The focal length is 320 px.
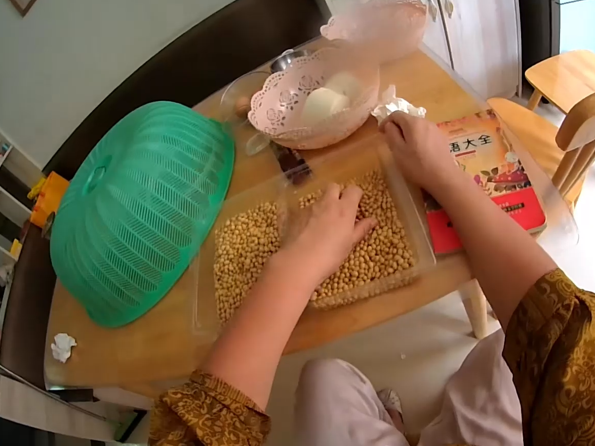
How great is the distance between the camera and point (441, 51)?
1.03 m

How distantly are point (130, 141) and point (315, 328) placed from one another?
0.51 m

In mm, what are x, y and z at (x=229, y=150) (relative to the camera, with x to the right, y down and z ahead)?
(-147, -153, 646)

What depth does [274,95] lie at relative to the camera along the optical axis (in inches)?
23.24

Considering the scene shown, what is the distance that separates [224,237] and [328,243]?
0.21 meters

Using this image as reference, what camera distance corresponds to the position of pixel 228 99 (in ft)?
2.28

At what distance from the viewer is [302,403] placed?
0.57 metres

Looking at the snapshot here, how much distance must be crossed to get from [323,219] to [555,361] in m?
0.28

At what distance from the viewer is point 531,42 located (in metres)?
0.97

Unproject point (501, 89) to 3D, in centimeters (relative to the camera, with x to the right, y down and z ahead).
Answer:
(103.5, -69.6, 127.0)

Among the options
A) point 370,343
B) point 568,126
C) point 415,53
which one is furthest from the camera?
point 370,343

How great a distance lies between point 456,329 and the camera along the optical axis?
2.895 feet

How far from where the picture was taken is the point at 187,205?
0.54 metres

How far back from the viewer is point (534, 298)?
0.716 feet

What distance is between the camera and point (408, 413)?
0.81 metres

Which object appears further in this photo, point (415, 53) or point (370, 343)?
point (370, 343)

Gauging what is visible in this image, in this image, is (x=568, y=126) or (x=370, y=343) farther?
(x=370, y=343)

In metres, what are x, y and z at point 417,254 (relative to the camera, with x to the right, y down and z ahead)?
(0.141, 0.037, 0.351)

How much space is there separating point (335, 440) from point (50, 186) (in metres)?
1.78

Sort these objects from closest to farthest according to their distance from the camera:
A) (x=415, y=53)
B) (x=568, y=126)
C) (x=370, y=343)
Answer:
(x=568, y=126) → (x=415, y=53) → (x=370, y=343)

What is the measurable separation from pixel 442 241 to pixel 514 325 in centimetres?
14.0

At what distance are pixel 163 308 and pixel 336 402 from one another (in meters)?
0.37

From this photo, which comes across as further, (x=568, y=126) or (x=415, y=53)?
(x=415, y=53)
